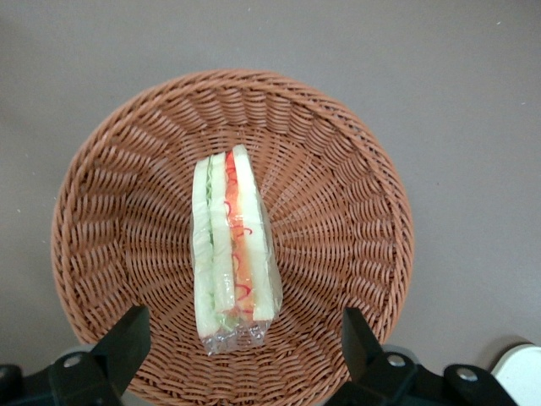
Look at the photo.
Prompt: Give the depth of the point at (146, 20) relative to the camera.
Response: around 29.4 centimetres

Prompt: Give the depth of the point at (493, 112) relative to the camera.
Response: around 31.6 centimetres

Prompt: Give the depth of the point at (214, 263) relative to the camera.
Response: around 21.1 centimetres

